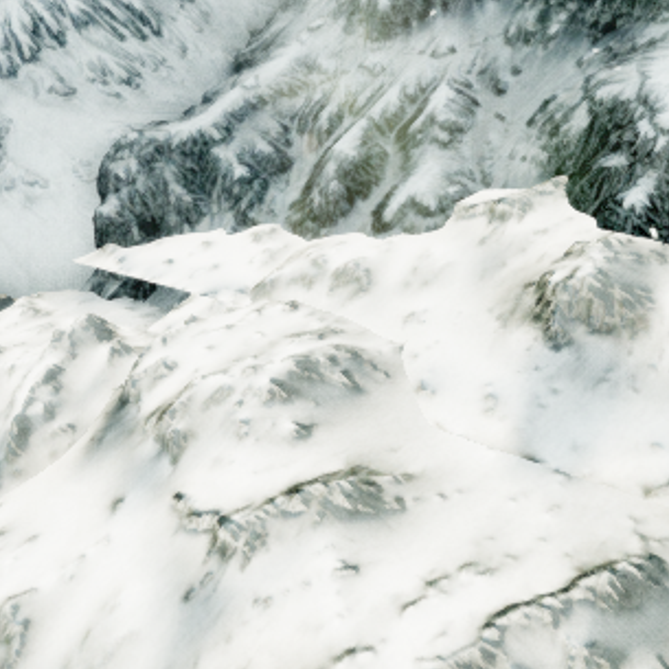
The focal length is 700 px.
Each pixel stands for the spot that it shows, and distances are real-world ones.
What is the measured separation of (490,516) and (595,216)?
394 centimetres

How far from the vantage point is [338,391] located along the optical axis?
7.62 metres

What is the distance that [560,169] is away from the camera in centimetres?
874

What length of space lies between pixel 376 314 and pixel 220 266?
3.19 metres

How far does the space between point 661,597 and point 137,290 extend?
930cm

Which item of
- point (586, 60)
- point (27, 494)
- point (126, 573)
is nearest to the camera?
point (126, 573)

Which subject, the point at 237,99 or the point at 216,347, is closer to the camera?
the point at 216,347

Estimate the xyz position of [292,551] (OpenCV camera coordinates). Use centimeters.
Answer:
(-29, 169, 610)

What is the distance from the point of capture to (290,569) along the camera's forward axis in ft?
19.7

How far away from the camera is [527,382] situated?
7001mm

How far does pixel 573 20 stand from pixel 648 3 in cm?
122

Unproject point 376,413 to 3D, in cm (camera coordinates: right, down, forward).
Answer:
(46, 76, 741)

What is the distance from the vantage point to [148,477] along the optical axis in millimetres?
7690

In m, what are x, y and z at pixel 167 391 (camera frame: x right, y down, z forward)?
(-1.84, 0.57, 8.42)

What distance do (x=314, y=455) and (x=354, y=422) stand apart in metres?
0.57

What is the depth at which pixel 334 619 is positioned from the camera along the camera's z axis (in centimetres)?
551

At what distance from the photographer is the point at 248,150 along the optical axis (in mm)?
12040

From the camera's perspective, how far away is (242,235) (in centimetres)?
1139

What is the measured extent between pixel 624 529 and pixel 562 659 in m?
1.23

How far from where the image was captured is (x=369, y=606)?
553 cm

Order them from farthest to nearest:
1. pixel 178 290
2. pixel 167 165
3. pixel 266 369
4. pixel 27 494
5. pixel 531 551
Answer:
pixel 167 165, pixel 178 290, pixel 27 494, pixel 266 369, pixel 531 551

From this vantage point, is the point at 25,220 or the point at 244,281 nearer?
the point at 244,281

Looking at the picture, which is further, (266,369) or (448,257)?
(448,257)
